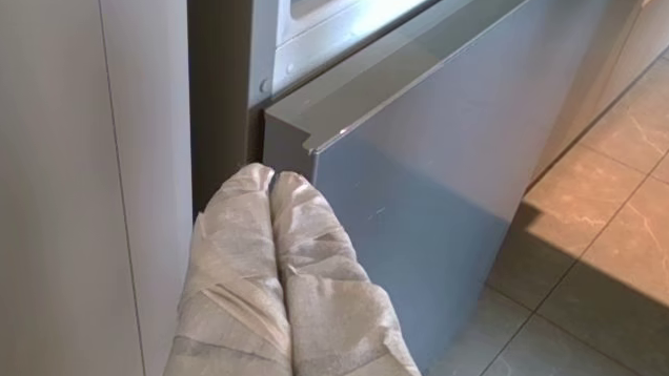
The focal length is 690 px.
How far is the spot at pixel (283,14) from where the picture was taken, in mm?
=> 480 mm
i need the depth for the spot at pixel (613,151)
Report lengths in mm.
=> 1846 mm
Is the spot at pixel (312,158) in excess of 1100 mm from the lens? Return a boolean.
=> False
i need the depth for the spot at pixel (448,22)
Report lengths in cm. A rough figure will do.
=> 63 cm
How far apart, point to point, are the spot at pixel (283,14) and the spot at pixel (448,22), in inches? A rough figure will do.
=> 8 in
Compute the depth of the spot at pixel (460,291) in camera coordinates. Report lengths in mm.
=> 1110 mm
